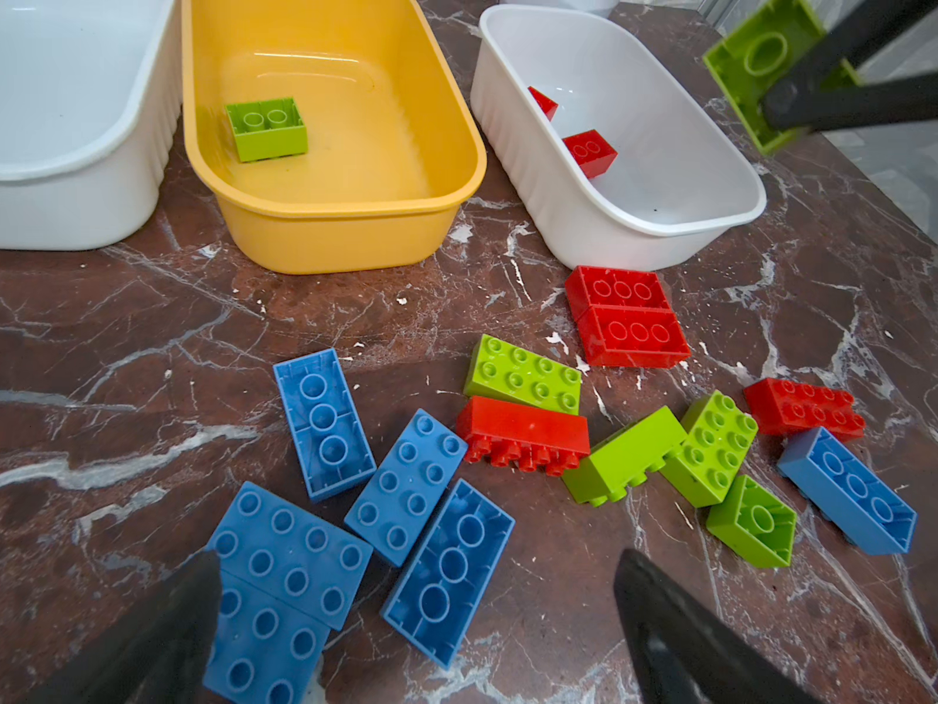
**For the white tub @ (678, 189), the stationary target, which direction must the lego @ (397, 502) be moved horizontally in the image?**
right

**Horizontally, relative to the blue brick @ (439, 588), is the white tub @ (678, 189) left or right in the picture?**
right

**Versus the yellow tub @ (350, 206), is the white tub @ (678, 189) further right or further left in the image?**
right

